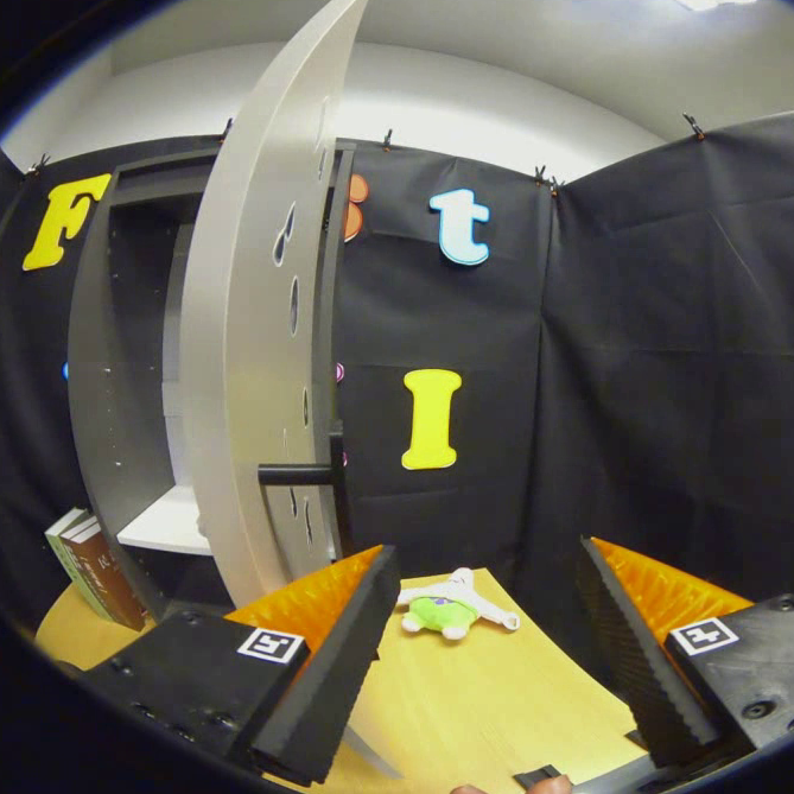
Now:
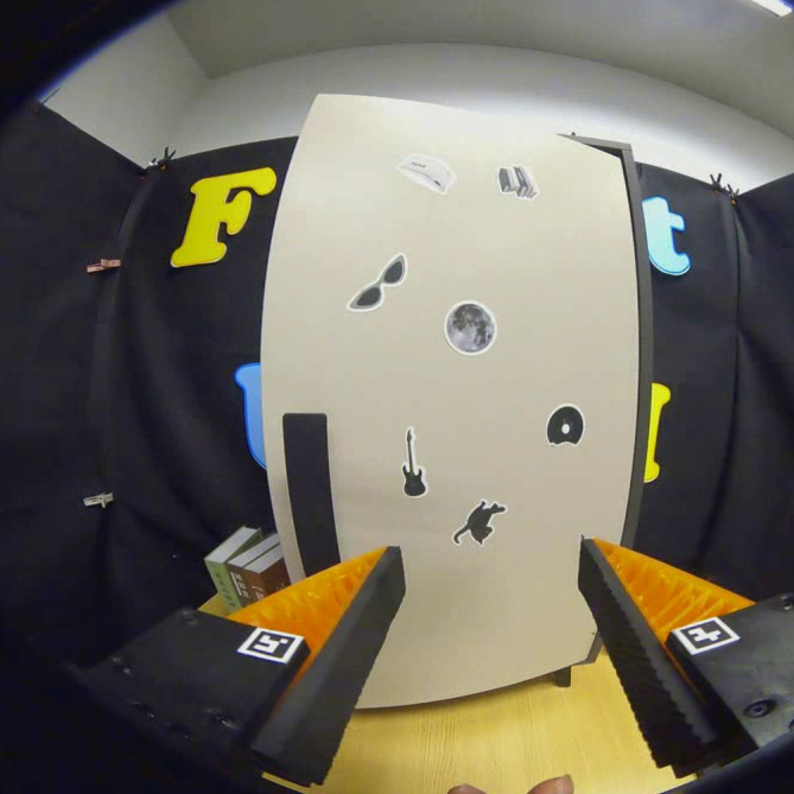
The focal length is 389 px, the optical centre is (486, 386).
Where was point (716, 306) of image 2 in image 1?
[517, 295]
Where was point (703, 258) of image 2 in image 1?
[505, 247]
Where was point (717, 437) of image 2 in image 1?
[518, 423]
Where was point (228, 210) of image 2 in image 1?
[70, 215]
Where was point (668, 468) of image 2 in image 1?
[464, 454]
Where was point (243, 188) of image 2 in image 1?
[86, 193]
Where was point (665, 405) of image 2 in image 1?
[455, 391]
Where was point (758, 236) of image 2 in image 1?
[572, 225]
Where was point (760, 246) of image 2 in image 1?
[572, 235]
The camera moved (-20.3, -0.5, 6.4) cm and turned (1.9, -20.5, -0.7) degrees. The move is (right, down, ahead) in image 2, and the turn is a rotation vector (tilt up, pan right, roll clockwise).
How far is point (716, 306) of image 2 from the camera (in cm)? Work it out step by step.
Match in image 1: (517, 295)
Lens distortion: too large to triangulate
Depth by eye ≈ 105.7 cm
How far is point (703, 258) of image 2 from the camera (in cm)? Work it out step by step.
Match in image 1: (505, 247)
Lens distortion: too large to triangulate
Depth by eye ≈ 103.4 cm
